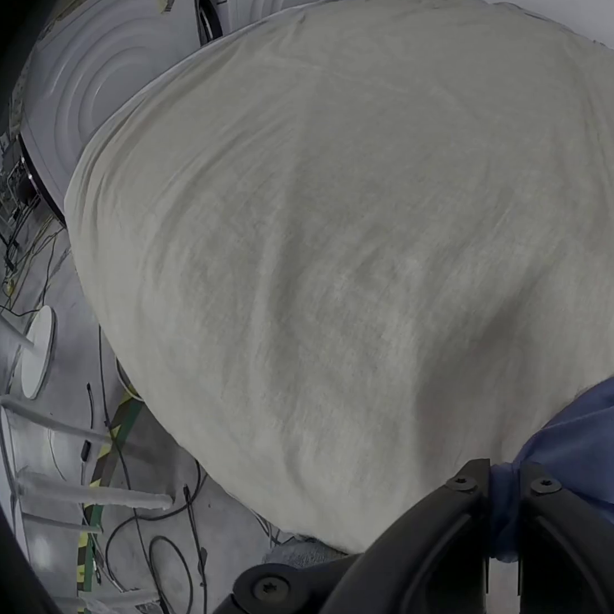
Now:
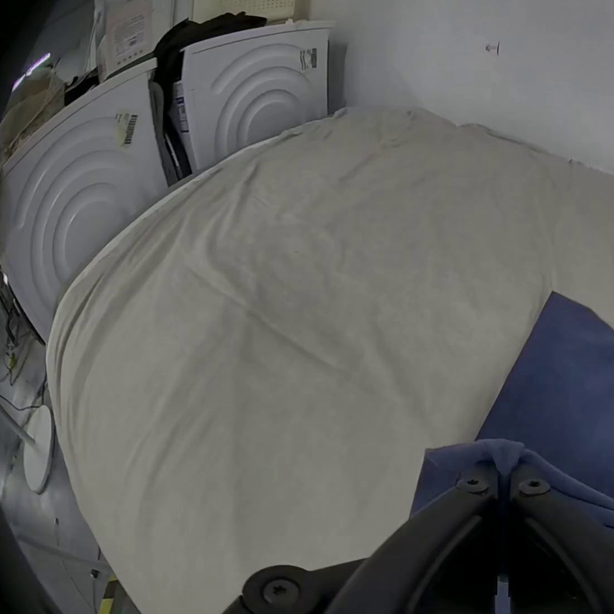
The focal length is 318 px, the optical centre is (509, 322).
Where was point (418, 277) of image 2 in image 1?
[473, 61]
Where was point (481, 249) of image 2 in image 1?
[522, 58]
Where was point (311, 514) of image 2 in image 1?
[379, 158]
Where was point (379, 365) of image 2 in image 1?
[445, 92]
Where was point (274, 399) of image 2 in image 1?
[351, 105]
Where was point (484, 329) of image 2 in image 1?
[529, 90]
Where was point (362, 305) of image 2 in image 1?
[428, 68]
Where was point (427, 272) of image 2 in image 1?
[480, 60]
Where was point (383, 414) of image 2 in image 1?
[449, 112]
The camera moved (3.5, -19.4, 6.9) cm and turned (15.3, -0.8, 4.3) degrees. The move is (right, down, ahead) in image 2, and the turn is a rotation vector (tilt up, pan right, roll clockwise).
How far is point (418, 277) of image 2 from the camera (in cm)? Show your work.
Same point in image 1: (473, 61)
Lens distortion: too large to triangulate
Depth ≈ 34.0 cm
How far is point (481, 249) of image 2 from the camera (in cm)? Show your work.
Same point in image 1: (522, 58)
Lens distortion: too large to triangulate
Depth ≈ 39.3 cm
